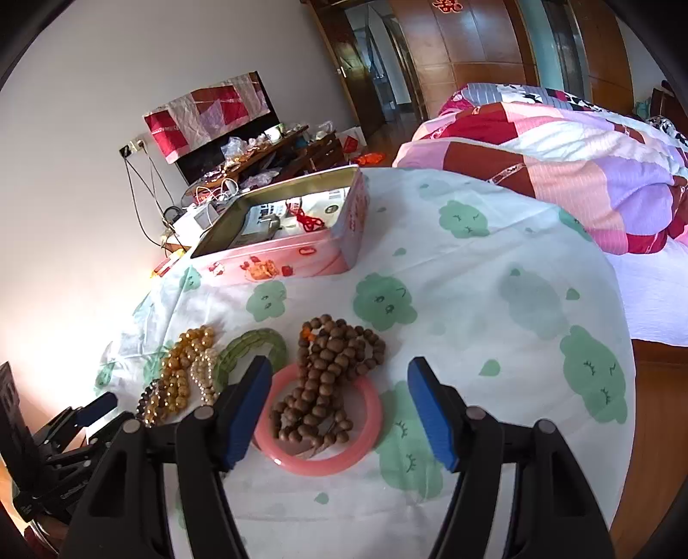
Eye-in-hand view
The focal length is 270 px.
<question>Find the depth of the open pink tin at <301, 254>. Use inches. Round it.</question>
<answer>9 inches</answer>
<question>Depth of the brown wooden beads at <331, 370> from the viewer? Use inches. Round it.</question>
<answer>6 inches</answer>
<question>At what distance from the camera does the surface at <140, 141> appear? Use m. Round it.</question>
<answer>0.99 metres</answer>
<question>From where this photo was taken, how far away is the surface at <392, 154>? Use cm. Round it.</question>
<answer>214 centimetres</answer>
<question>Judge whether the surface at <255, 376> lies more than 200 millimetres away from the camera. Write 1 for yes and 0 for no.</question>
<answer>0</answer>
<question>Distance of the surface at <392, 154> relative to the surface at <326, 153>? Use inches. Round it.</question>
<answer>30 inches</answer>
